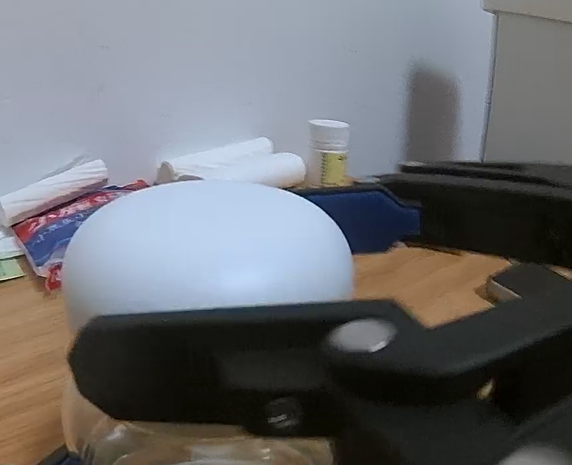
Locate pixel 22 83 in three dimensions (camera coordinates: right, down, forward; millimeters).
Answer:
(-236, -150, 415)

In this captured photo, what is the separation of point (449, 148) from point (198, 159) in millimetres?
397

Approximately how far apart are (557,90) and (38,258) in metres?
0.486

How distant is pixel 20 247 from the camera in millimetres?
384

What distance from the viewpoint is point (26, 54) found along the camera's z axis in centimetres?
40.7

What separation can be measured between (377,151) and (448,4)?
24.2 centimetres

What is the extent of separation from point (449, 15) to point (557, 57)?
255 mm

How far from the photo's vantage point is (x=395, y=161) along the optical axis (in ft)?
2.238

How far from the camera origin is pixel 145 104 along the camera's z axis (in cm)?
48.6

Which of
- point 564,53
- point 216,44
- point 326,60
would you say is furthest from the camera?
point 326,60

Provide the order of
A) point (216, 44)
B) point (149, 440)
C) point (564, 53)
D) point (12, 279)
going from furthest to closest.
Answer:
point (216, 44), point (564, 53), point (12, 279), point (149, 440)

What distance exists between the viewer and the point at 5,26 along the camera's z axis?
0.387 m

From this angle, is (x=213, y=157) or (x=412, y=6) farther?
(x=412, y=6)

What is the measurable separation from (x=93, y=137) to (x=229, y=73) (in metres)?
0.157

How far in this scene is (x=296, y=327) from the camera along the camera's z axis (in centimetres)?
7.6

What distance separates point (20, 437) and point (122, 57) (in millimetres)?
371

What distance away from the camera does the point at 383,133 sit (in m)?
0.654

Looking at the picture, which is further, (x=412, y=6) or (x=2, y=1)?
(x=412, y=6)

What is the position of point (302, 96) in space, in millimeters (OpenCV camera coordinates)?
(22, -158, 574)

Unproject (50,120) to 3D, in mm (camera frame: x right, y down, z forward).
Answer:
(-218, -116, 441)

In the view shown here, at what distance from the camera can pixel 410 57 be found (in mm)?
633

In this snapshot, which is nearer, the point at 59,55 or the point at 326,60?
the point at 59,55

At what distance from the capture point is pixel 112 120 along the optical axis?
474 millimetres
